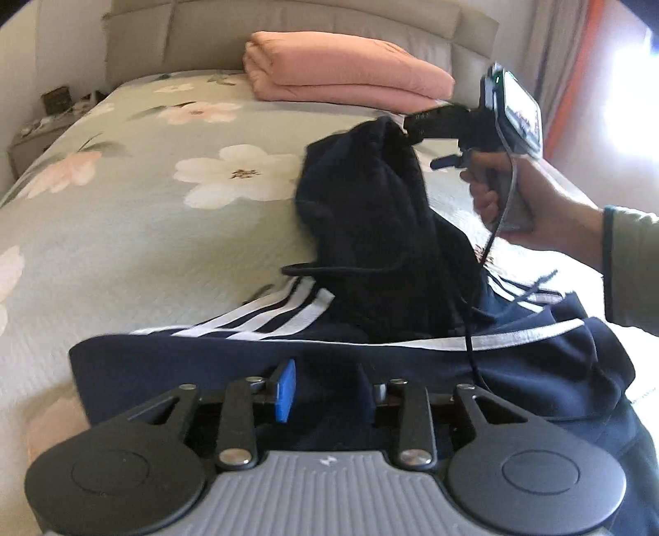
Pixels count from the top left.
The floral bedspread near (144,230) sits 26.7 centimeters from the camera.
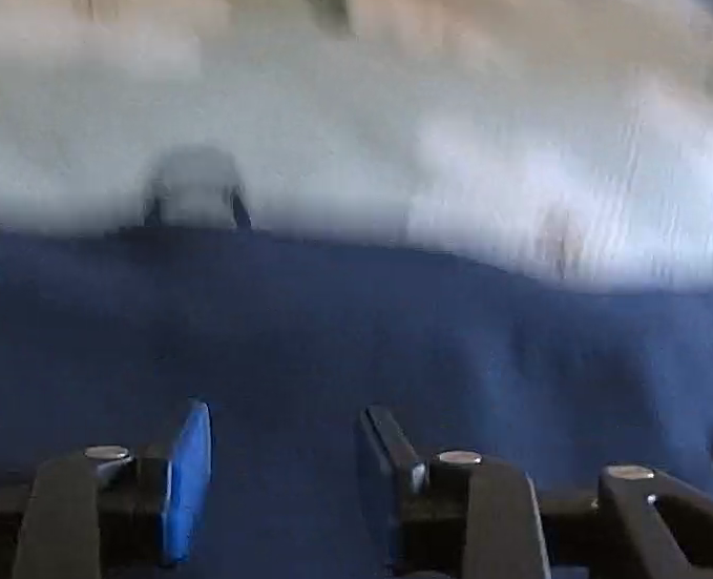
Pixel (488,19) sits 70.2 centimeters from the camera.
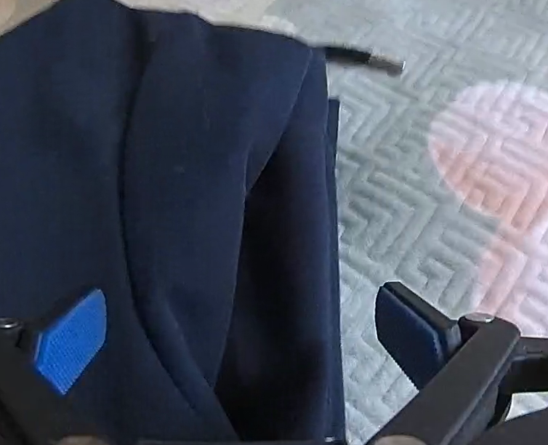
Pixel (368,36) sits 32.3 centimeters from the camera.
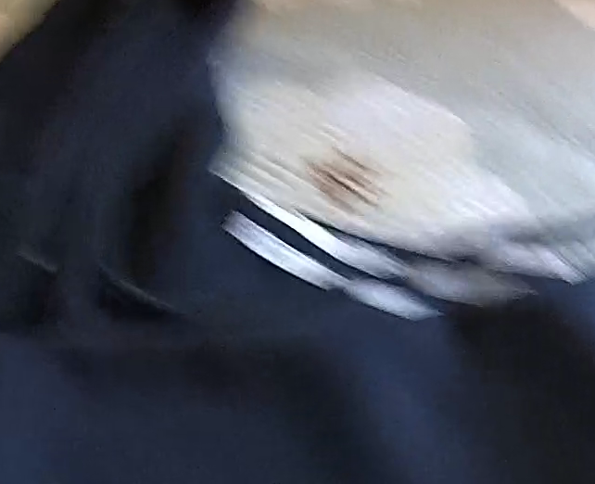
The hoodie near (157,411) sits 21.3 centimeters from the camera.
